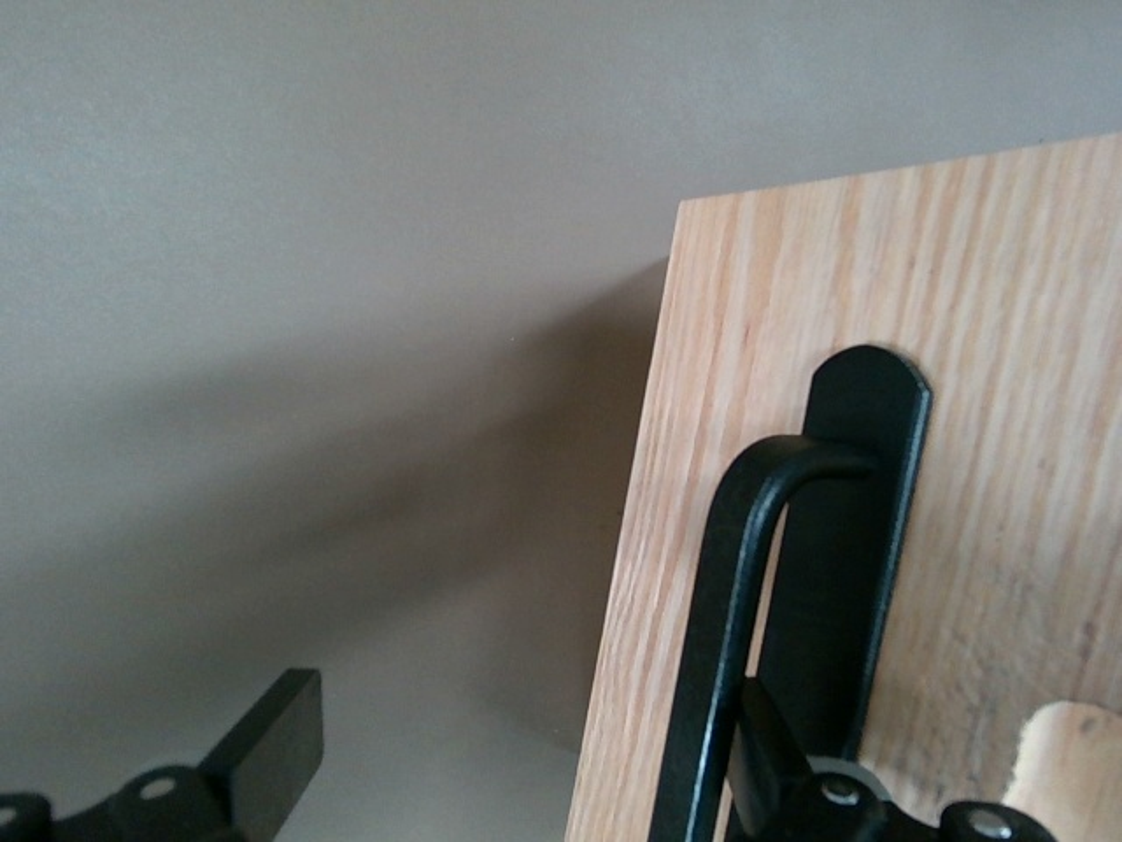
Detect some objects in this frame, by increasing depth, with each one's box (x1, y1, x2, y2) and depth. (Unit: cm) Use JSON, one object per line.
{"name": "light wooden board", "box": [1003, 702, 1122, 842], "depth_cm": 11.6}
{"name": "light wooden board", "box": [568, 135, 1122, 842], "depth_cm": 13.5}

